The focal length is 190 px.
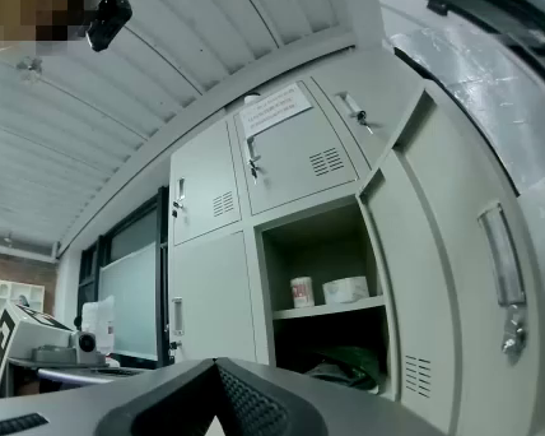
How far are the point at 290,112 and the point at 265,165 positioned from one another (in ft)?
0.63

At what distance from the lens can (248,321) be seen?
39.4cm

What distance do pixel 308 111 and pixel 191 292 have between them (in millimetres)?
613

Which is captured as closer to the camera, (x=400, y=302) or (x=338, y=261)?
(x=400, y=302)

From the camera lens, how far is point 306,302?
459mm

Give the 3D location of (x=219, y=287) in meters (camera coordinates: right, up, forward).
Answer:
(-0.129, -0.173, 0.447)

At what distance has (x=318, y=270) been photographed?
72.6cm

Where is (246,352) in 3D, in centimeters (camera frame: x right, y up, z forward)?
(-4.7, -30.2, 36.7)

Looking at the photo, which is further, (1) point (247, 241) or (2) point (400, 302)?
(1) point (247, 241)

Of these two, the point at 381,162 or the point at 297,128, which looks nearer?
the point at 381,162

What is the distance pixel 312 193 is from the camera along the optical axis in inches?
18.31

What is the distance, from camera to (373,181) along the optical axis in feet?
1.25

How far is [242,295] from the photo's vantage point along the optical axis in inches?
16.60

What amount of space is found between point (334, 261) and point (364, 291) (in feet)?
1.05

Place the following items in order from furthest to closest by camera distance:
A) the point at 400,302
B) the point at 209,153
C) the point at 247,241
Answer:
the point at 209,153, the point at 247,241, the point at 400,302

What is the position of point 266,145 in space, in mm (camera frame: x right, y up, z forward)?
(-12, 208, 566)

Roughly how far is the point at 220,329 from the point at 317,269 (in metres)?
0.45

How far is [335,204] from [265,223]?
174 mm

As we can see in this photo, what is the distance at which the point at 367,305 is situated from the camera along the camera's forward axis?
38.3 centimetres

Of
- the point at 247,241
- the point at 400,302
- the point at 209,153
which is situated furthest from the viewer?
the point at 209,153

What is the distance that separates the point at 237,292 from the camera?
42.8cm

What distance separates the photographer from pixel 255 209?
1.642ft

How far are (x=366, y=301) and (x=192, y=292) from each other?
0.43m
